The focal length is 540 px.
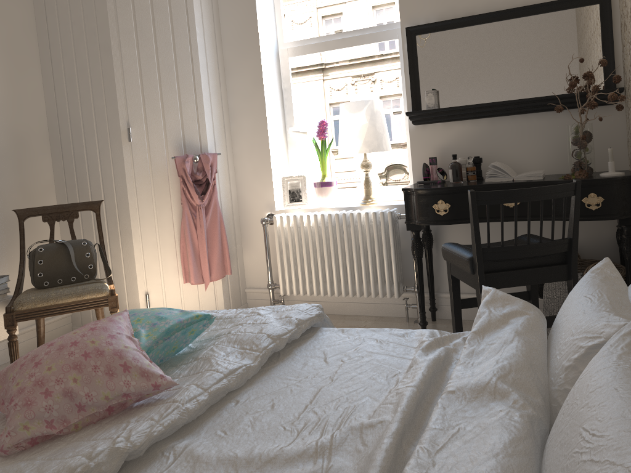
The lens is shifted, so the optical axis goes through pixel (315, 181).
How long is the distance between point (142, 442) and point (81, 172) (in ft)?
8.93

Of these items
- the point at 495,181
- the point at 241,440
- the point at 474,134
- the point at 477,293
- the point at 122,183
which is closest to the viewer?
the point at 241,440

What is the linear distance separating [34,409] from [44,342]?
211 centimetres

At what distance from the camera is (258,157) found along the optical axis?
12.0ft

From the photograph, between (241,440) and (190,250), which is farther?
(190,250)

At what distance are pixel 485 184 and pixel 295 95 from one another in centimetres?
159

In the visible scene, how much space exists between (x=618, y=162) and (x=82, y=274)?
2862 mm

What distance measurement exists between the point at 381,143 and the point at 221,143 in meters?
1.07

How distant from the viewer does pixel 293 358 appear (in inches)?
61.0

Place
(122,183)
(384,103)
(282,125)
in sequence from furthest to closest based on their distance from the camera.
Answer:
(282,125) > (384,103) > (122,183)

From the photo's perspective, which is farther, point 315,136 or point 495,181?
point 315,136

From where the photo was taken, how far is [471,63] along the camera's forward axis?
10.0 ft

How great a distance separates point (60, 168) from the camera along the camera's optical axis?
11.6 feet

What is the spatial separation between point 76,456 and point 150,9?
289 cm

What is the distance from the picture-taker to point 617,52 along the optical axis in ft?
9.08

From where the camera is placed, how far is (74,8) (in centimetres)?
336

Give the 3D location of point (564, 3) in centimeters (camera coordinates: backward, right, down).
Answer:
(-283, 130, -93)

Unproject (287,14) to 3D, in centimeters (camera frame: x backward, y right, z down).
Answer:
(-380, -20, -117)

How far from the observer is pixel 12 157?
3.29 m

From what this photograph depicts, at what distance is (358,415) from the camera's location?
118 cm

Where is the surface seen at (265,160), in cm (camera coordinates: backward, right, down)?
(-365, -33, -14)

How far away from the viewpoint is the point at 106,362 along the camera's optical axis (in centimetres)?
124

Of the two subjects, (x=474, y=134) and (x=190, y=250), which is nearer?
(x=474, y=134)
